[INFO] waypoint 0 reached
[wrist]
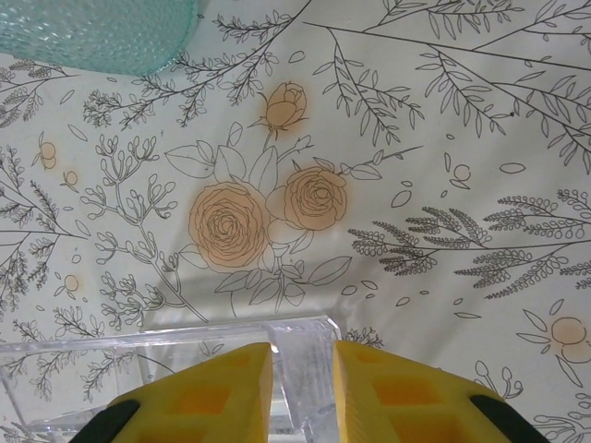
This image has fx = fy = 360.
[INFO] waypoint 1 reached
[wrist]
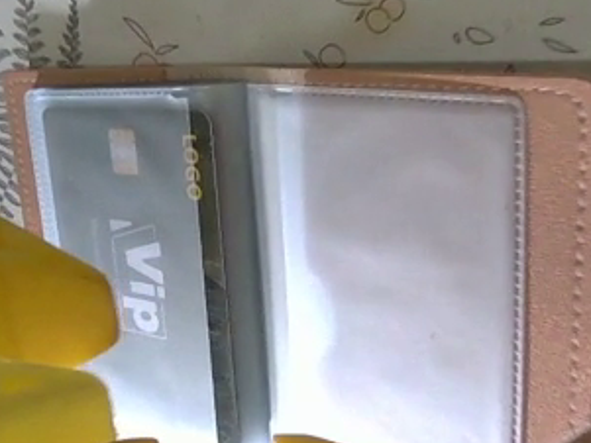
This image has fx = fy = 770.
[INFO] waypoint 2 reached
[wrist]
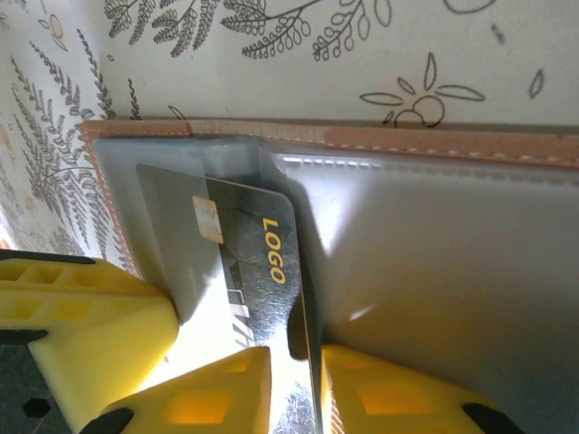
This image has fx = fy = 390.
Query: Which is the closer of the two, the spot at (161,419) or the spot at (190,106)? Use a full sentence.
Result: Of the spot at (161,419) and the spot at (190,106), the camera is closer to the spot at (161,419).
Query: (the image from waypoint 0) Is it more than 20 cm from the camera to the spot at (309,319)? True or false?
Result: False
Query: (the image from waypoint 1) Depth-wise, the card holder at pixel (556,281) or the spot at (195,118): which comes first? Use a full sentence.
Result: Of the spot at (195,118) and the card holder at pixel (556,281), the one nearer the lens is the card holder at pixel (556,281).
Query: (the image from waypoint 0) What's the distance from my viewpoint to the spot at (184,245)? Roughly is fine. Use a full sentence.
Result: The spot at (184,245) has a depth from the camera of 17 cm.
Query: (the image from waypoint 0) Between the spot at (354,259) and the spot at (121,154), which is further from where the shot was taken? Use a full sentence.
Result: Depth comparison of the spot at (121,154) and the spot at (354,259): the farther is the spot at (121,154).
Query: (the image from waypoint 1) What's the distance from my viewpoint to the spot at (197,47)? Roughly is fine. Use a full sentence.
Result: Measured from the camera, the spot at (197,47) is 18 cm away.
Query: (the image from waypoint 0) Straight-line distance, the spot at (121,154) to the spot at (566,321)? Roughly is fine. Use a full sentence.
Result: The 3D distance between the spot at (121,154) and the spot at (566,321) comes to 20 cm.
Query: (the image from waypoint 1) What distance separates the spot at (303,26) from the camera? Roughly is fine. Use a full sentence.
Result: The spot at (303,26) is at a depth of 16 cm.
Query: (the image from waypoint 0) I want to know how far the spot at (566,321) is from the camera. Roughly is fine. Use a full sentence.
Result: Seen from the camera, the spot at (566,321) lies at a depth of 13 cm.
